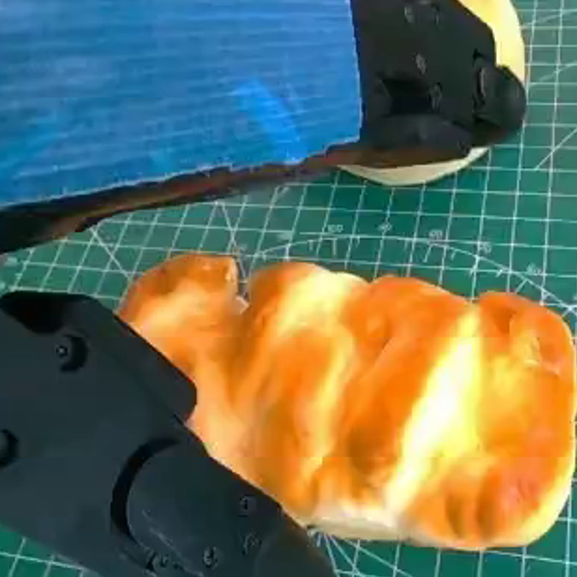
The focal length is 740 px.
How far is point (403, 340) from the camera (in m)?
0.153
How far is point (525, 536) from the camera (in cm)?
14.2
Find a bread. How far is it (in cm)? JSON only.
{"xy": [398, 409], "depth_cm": 14.5}
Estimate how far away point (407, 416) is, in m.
0.144
